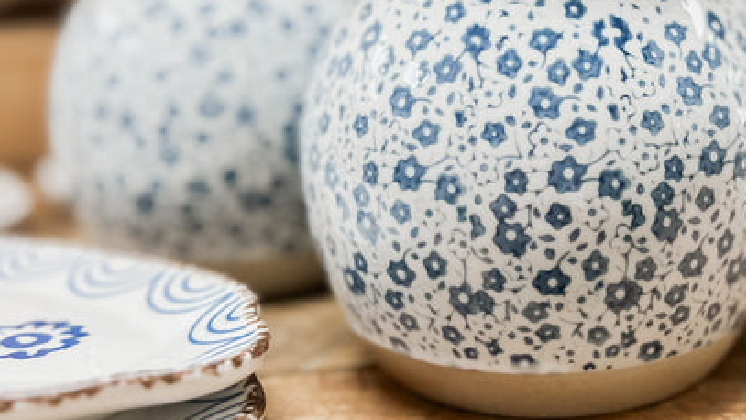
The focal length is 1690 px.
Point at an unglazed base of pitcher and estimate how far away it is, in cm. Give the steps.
Position in the image: (554, 382)
Opposite edges: (393, 378), (726, 353)
Apparent span = √((726 − 393)² + (378 − 353)²) = 334 px
Physical span ≈ 9.6 cm
Depth = focal length × physical span ÷ apparent span = 1690 × 9.6 ÷ 334 = 48.6 cm
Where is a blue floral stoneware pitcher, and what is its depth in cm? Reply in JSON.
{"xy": [561, 129], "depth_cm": 45.8}
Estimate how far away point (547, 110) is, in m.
0.459
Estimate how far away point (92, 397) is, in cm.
42.4
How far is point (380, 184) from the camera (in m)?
0.471
